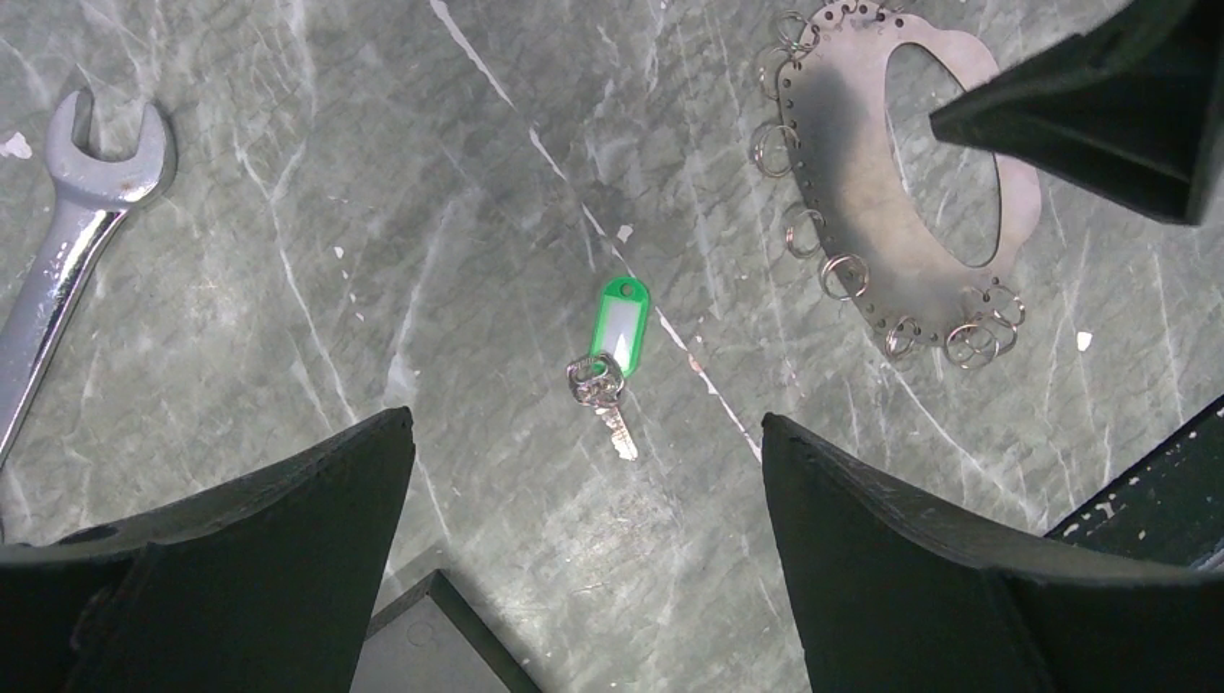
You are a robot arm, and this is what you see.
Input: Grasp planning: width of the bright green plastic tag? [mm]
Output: 22 millimeters
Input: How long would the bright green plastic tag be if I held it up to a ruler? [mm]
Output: 38 millimeters
